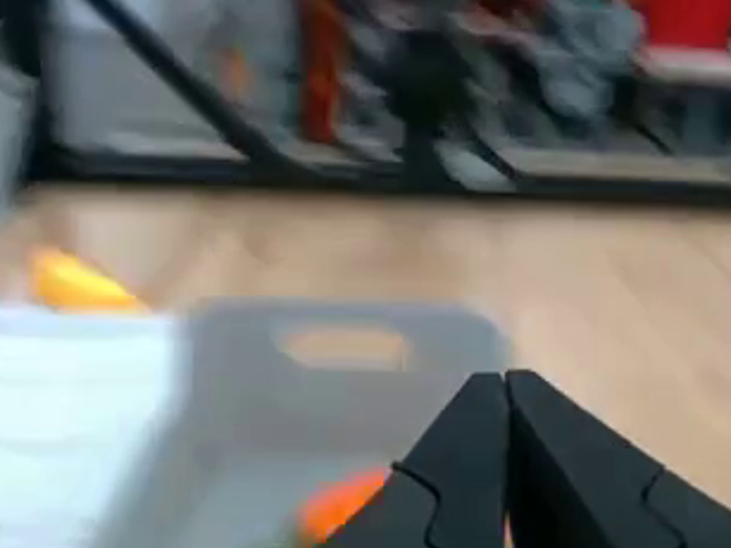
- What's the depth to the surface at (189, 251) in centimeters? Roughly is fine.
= 59
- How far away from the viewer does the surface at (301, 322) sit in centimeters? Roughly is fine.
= 35
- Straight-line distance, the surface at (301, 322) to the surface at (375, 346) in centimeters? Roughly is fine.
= 4
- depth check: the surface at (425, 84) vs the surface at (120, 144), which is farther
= surface at (120, 144)
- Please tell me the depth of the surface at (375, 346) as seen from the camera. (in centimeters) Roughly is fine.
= 37
